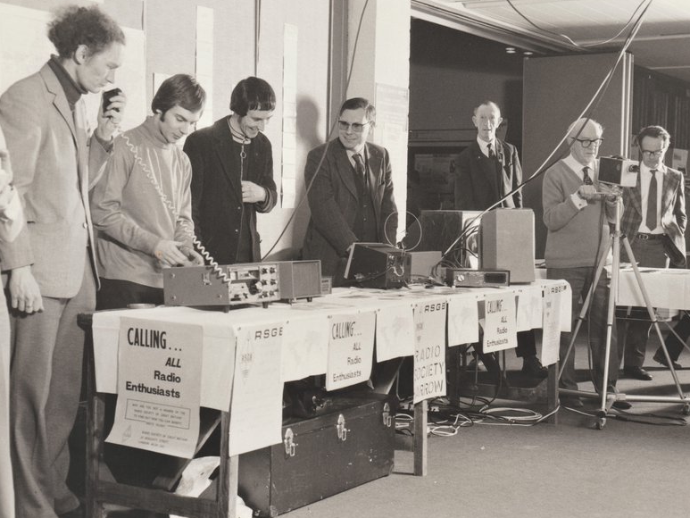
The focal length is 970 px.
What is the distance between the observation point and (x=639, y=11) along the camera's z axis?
25.8 ft

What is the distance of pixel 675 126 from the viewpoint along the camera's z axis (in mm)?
11686

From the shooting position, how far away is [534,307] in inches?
183

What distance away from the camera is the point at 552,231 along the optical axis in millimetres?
5556

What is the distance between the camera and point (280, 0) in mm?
5051

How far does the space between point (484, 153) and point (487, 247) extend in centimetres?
196

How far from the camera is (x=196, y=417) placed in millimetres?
2884

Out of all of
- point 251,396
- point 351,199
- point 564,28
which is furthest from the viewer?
point 564,28

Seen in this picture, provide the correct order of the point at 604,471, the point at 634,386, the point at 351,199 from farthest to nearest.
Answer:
the point at 634,386 → the point at 351,199 → the point at 604,471

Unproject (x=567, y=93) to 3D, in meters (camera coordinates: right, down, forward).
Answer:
(2.15, -1.60, 9.37)

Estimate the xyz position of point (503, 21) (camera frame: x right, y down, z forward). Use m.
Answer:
(1.40, -2.09, 8.56)

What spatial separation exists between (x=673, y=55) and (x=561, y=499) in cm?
792

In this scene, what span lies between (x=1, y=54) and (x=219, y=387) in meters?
1.54

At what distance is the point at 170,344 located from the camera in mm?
2930

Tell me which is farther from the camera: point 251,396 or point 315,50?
point 315,50

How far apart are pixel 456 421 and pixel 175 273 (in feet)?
7.16

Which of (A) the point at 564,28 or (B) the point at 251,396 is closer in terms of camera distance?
(B) the point at 251,396

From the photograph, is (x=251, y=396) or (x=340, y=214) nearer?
(x=251, y=396)

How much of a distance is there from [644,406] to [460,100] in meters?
5.14

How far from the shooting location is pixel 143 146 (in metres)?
3.46

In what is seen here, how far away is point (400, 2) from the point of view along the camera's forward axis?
223 inches

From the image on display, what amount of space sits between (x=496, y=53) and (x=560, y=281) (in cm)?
553

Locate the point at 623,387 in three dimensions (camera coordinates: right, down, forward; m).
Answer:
(1.73, 0.79, 6.02)
